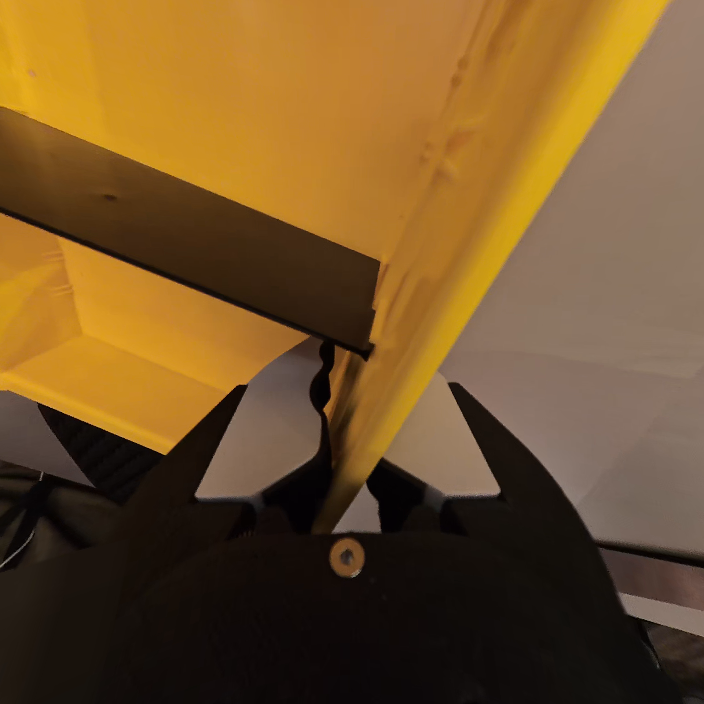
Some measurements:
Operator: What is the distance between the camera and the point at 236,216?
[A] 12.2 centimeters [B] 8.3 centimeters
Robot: A
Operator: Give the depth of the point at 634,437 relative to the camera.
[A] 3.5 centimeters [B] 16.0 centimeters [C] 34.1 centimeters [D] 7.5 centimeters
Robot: B
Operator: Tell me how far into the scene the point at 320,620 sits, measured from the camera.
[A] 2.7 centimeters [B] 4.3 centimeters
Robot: B
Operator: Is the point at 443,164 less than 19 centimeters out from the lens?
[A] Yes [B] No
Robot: A
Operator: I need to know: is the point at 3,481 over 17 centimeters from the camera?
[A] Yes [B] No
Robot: A
